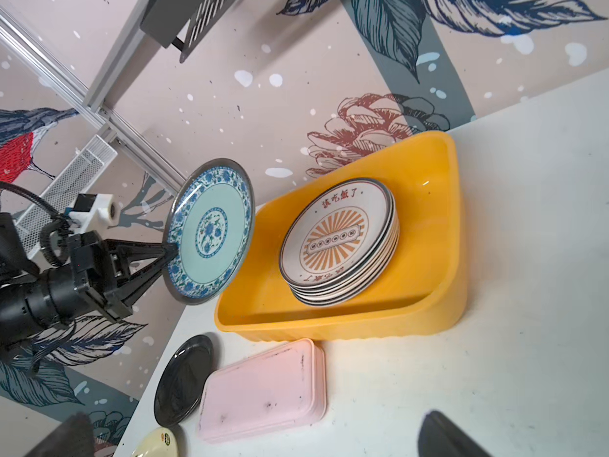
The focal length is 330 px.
> Between the yellow-orange plastic bin @ [413, 308] and the pink box @ [266, 393], which sits closer to the tool tip?
the yellow-orange plastic bin
> Measure the sideways offset of the teal plate @ [211, 220] from the jaws.
4.7 cm left
> How far in front of the tool tip does the teal plate @ [211, 220] sit along the gripper's axis, ignoring sideways offset?
around 27.5 cm
